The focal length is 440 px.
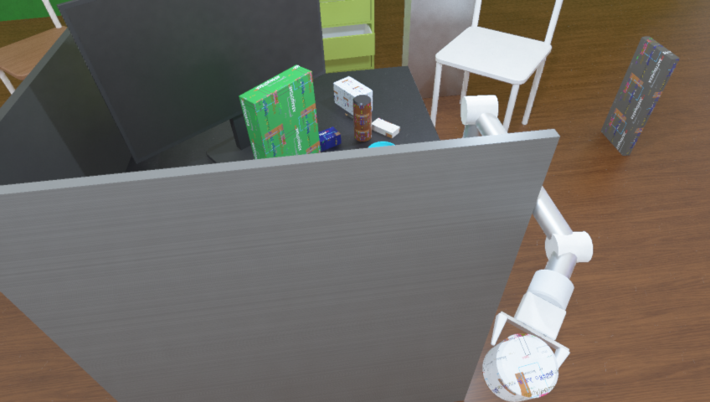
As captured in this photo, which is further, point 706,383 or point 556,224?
point 706,383

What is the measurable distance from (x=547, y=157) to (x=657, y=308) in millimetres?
1296

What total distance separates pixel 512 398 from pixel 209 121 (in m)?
0.936

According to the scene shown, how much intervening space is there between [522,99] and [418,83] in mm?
636

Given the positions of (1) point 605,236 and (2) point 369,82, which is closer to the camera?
(2) point 369,82

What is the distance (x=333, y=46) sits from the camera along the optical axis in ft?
8.652

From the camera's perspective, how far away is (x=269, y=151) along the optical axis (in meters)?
1.049

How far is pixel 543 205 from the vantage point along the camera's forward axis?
78.7 centimetres

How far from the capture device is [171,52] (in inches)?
38.83

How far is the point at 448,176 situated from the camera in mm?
700

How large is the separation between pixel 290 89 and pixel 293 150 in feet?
0.546

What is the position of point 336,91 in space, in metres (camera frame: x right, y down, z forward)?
(-0.058, -0.355, 1.422)

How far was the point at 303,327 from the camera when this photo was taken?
3.180ft

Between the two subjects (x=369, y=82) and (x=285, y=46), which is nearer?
(x=285, y=46)

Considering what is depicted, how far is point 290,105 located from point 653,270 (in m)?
1.577

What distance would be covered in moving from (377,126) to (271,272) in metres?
0.664

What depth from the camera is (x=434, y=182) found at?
707mm

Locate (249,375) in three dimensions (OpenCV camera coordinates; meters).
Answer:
(-0.265, 0.438, 1.097)

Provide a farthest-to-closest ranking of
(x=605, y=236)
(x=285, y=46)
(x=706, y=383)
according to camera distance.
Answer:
(x=605, y=236) → (x=706, y=383) → (x=285, y=46)

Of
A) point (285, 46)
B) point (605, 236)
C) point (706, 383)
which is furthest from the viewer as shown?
point (605, 236)

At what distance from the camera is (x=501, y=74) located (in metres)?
1.939

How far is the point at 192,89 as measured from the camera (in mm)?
1068

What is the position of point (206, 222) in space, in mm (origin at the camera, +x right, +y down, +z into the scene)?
(-240, 34, 706)
